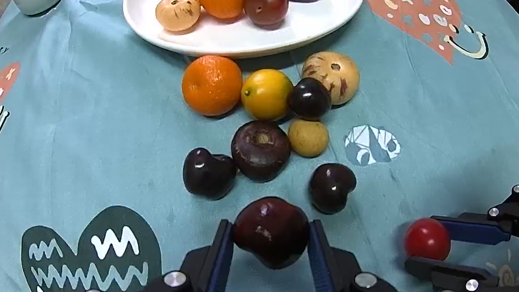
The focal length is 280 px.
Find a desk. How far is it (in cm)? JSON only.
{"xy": [86, 140], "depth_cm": 20.3}
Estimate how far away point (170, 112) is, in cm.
21.3
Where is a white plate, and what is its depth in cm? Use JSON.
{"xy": [315, 20], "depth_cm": 24.6}
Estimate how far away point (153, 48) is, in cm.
23.7
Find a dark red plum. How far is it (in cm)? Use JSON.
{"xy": [271, 237], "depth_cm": 10.8}
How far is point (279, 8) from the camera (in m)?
0.22
